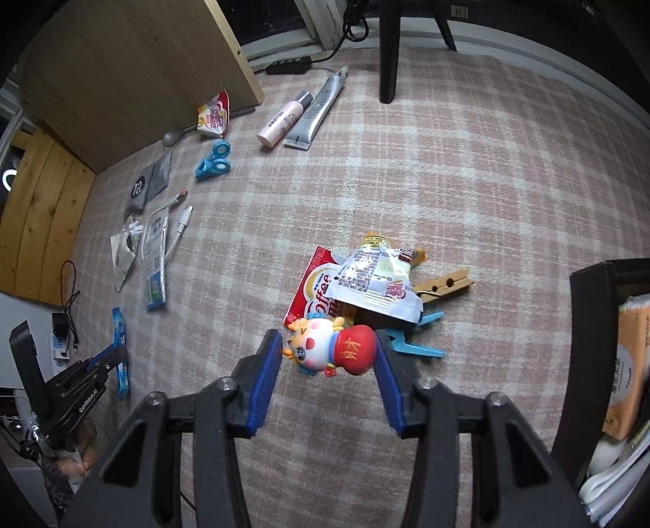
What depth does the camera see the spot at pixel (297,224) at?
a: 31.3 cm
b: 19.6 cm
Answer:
b
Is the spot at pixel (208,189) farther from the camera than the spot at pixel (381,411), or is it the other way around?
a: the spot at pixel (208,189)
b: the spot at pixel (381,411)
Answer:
a
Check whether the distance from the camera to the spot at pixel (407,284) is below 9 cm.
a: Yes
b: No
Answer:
b
